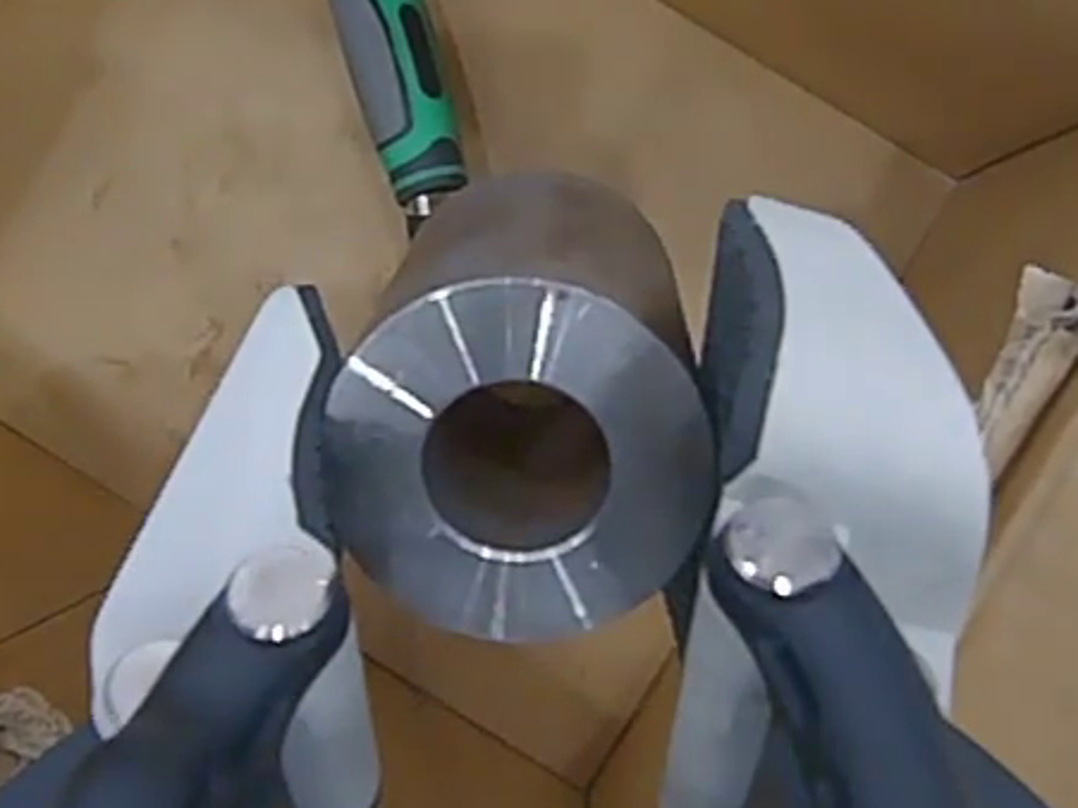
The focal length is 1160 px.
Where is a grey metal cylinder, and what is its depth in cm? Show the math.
Location: (495, 347)
Endpoints: (328, 426), (699, 390)
Size in the image = √((699 - 328)² + (426 - 390)²) = 373 px
Real size ≈ 3.5 cm
Distance = focal length × real size / size in the image = 1160 × 3.5 / 373 = 10.9 cm
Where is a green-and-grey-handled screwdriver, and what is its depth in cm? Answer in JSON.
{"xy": [378, 13], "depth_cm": 33.6}
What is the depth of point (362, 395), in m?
0.109
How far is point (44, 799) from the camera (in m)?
0.082
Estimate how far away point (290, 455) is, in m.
0.103
